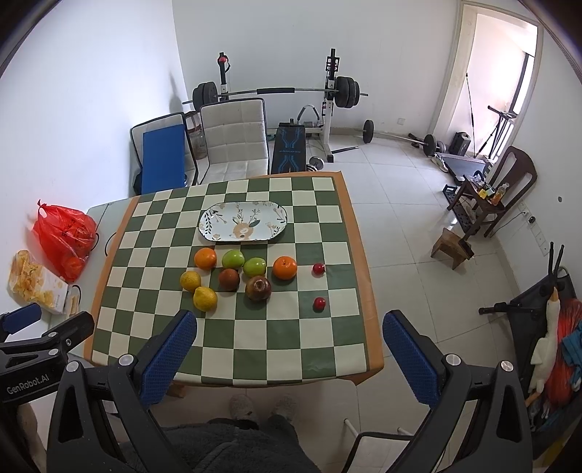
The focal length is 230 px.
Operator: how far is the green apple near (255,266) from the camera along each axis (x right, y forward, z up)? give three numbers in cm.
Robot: (-8.7, 56.5, -5.1)
